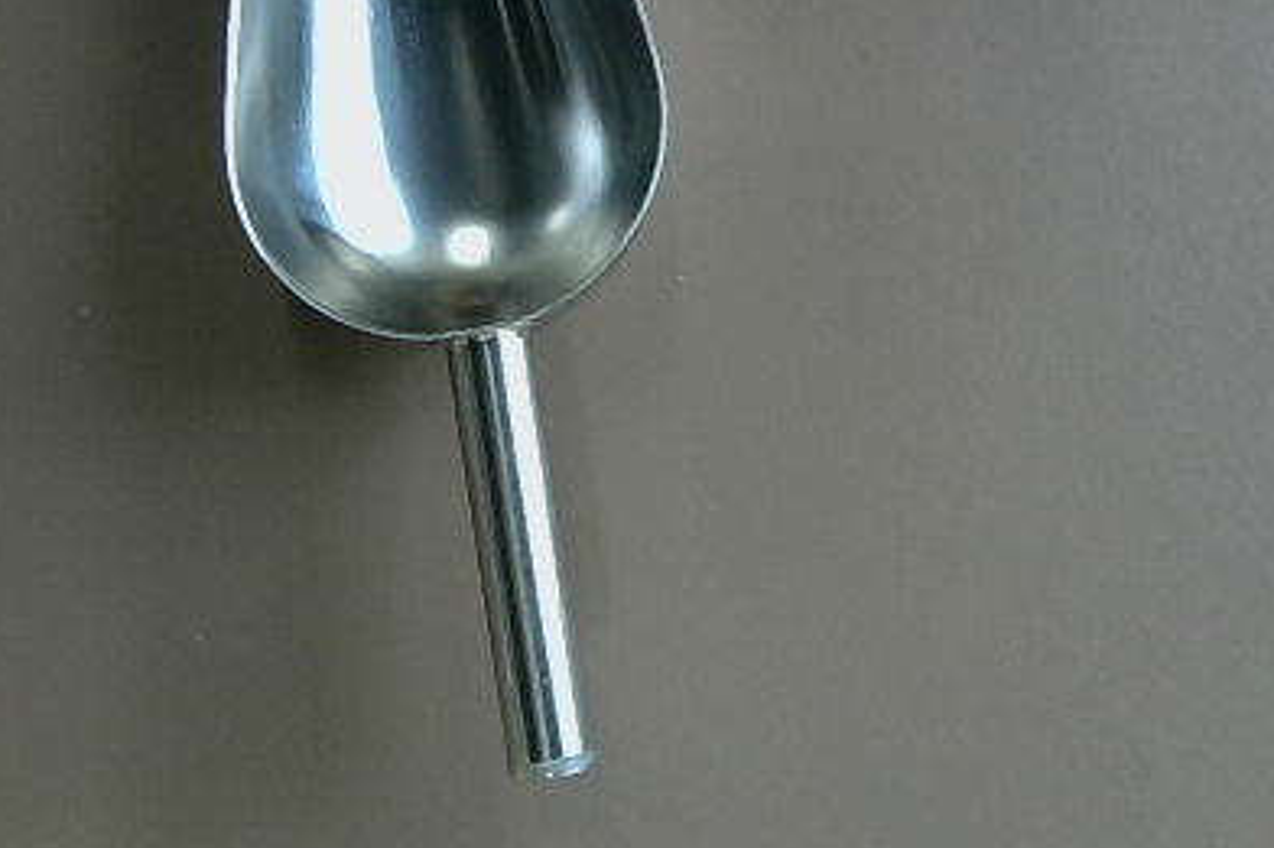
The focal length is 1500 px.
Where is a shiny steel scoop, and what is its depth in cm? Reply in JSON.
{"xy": [443, 105], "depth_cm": 33.9}
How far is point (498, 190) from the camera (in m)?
0.338
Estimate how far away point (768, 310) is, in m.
0.369
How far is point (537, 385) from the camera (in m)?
0.370
